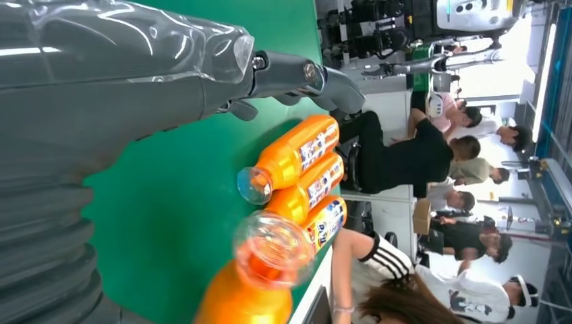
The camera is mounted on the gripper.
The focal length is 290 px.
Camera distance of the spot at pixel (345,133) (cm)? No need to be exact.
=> Around 227 cm.
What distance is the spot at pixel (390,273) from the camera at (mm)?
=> Around 963 mm.
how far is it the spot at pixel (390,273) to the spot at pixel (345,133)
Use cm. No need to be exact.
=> Around 145 cm.
